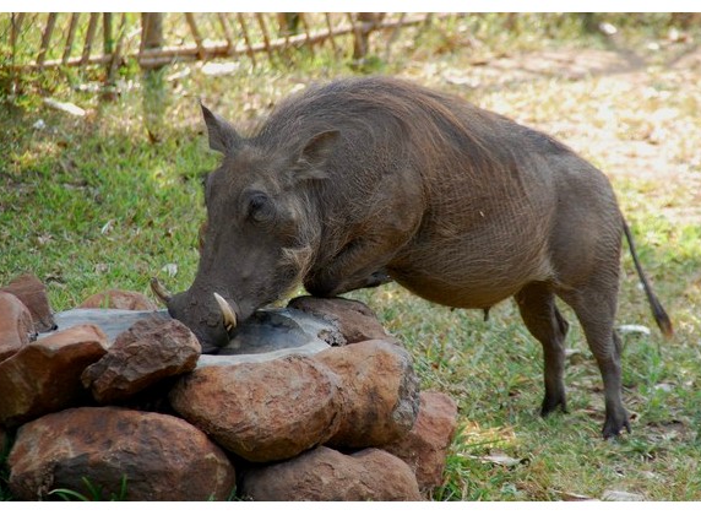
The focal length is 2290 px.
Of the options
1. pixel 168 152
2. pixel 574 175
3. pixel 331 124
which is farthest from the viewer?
pixel 168 152

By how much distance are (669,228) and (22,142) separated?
4.64 meters

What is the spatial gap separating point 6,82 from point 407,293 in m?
2.83

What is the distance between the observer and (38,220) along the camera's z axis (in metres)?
12.6

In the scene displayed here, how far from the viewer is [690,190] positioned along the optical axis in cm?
1688

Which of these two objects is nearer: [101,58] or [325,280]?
[325,280]

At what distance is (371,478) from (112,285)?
4680 millimetres

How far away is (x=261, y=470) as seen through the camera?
6779mm

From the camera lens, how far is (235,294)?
7799 mm

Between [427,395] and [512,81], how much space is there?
36.6 ft

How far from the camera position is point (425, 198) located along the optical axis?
9.01 m

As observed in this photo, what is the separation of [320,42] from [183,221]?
5249 mm

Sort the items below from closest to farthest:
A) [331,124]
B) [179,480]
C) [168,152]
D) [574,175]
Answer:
[179,480], [331,124], [574,175], [168,152]

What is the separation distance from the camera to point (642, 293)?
1438 cm

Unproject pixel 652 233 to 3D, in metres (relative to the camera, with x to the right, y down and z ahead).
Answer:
(2.05, -0.20, 15.57)

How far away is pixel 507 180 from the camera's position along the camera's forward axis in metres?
9.77

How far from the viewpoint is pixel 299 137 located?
27.5ft

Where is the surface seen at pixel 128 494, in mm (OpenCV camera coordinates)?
(-606, 631, 6249)

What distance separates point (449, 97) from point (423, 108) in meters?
0.50

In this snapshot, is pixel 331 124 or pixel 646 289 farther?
pixel 646 289

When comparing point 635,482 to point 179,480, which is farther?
point 635,482

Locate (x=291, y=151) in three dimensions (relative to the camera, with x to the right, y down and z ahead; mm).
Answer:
(-214, -401, 8235)

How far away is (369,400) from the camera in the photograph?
7156 mm
